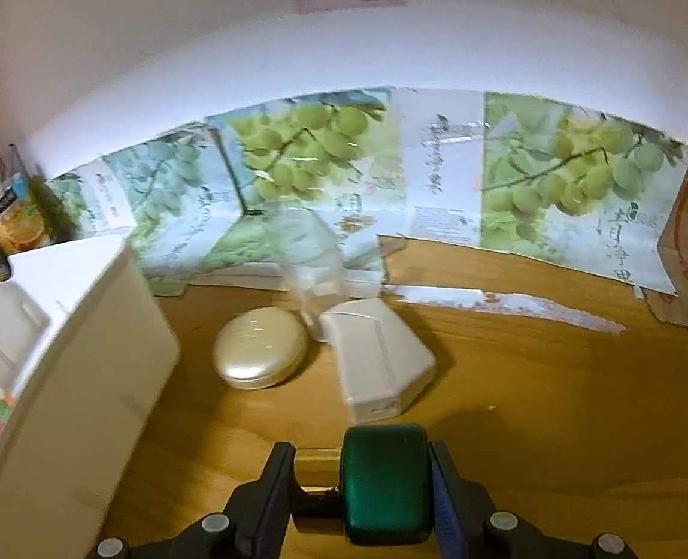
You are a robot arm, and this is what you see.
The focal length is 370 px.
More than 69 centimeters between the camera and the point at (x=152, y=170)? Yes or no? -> no
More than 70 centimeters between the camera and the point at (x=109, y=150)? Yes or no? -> no
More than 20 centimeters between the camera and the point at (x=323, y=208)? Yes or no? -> yes
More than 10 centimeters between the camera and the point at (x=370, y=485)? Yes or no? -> no
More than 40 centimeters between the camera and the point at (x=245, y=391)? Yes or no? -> no
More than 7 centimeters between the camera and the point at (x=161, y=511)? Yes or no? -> yes
